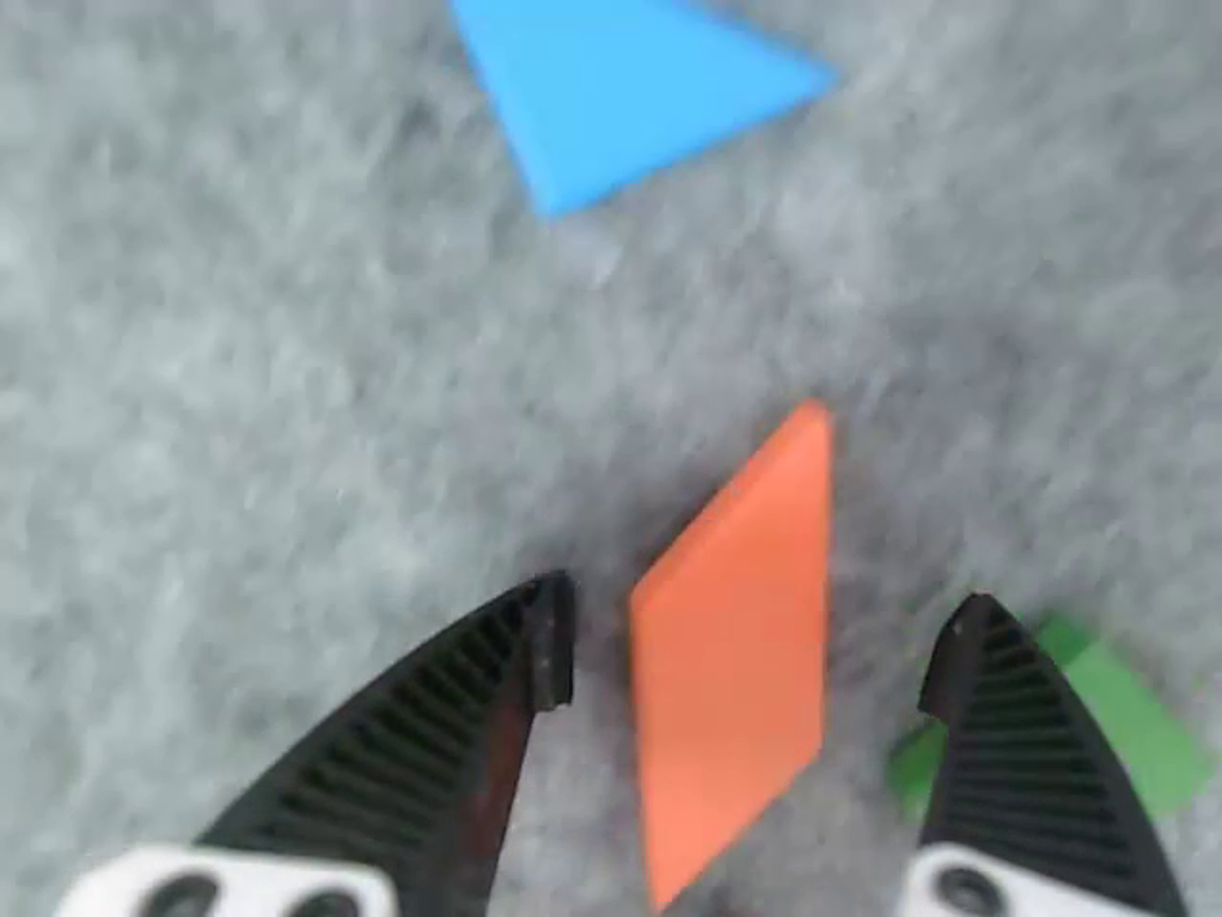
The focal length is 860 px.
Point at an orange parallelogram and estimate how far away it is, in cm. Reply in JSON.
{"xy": [732, 606], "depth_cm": 11.5}
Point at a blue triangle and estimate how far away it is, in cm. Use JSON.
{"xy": [608, 90], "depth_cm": 9.2}
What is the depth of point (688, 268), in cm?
10.9
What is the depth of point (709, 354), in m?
0.112
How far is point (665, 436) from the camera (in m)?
0.115
